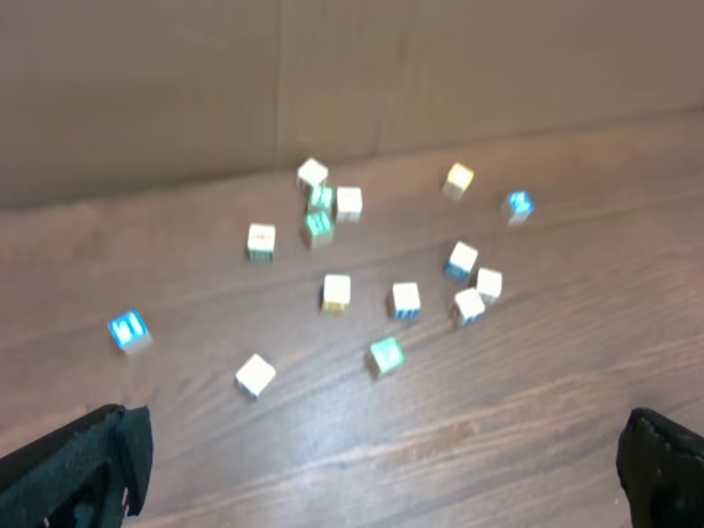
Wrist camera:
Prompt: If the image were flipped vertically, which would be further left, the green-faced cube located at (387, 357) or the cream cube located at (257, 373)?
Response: The cream cube.

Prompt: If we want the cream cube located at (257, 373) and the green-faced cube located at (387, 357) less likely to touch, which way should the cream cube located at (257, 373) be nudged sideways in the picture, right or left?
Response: Left.

